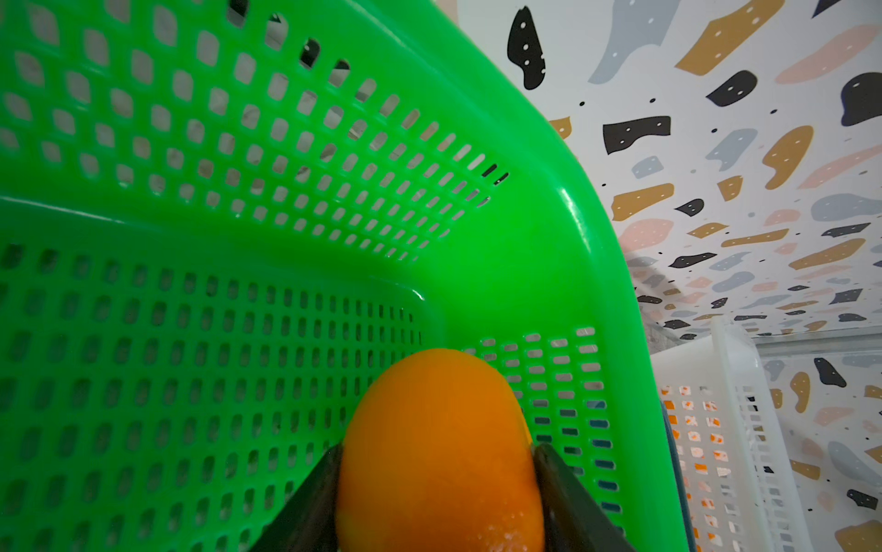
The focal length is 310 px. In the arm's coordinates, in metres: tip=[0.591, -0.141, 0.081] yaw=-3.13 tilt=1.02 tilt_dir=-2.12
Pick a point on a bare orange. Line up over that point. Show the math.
Bare orange: pixel (439, 449)
Spot straight below the gripper: (436, 462)
Offset right in the image ≈ -0.014 m
Offset up in the image ≈ 0.006 m
Image right, in the arm's axes = (cos(yaw), sin(yaw)) = (cos(-3.13), sin(-3.13)) = (-1.000, -0.012)
Image up, in the arm's axes = (-sin(yaw), cos(yaw)) = (0.012, -1.000)
Move = offset right × image right + offset up × image up = -0.014 × (-1.000, -0.012) + 0.006 × (0.012, -1.000) = (0.014, -0.006) m
Target = tip + move = (0.591, -0.141) + (0.014, -0.006) = (0.605, -0.147) m
Distance to move = √(0.014² + (-0.006)²) = 0.015 m
Lined up before moving (within 0.02 m)? 0.015 < 0.02, so yes
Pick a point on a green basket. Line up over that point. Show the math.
Green basket: pixel (550, 249)
Spot straight below the gripper: (436, 462)
Offset right in the image ≈ 0.038 m
Offset up in the image ≈ 0.070 m
Image right, in the arm's axes = (cos(yaw), sin(yaw)) = (cos(-3.13), sin(-3.13)) = (-1.000, -0.012)
Image up, in the arm's axes = (-sin(yaw), cos(yaw)) = (0.012, -1.000)
Move = offset right × image right + offset up × image up = 0.038 × (-1.000, -0.012) + 0.070 × (0.012, -1.000) = (-0.037, -0.070) m
Target = tip + move = (0.591, -0.141) + (-0.037, -0.070) = (0.554, -0.211) m
Distance to move = √((-0.037)² + (-0.070)²) = 0.079 m
Lined up before moving (within 0.02 m)? 0.079 ≥ 0.02, so no
